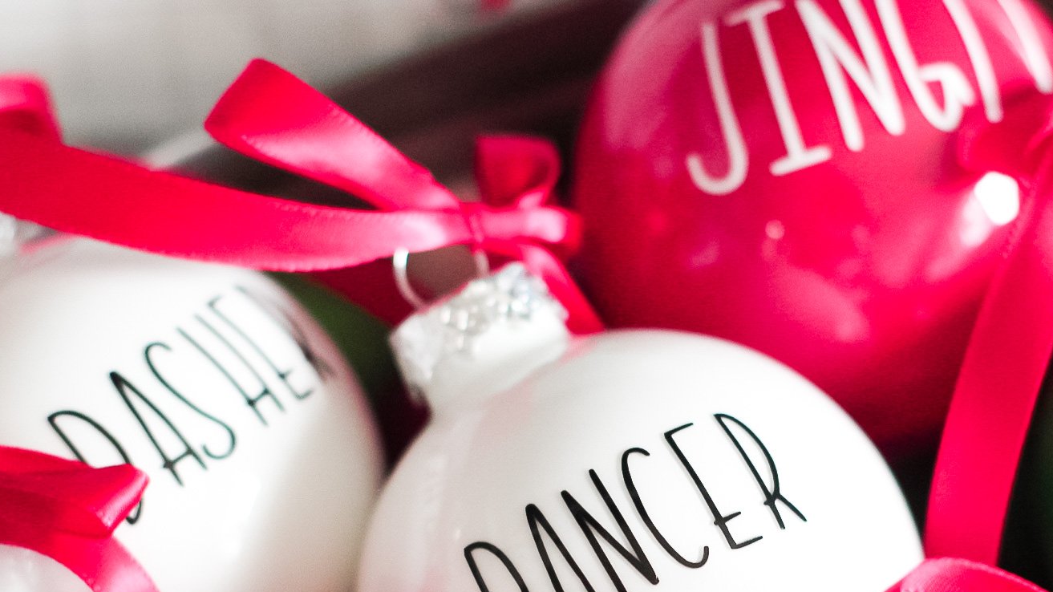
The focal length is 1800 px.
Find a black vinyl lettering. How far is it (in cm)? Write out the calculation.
Location: (613, 541)
Endpoints: (564, 488), (650, 584)
Apparent span = √((650 − 564)² + (584 − 488)²) = 129 px
Physical span ≈ 1.8 cm
Distance = focal length × physical span / apparent span = 1800 × 1.8 / 129 = 25.1 cm
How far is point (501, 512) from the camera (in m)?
0.252
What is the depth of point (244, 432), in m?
0.270
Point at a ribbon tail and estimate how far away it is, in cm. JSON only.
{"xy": [1028, 322], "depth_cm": 28.1}
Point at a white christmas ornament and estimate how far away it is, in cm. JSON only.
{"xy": [650, 551], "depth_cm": 24.8}
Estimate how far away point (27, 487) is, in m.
0.251
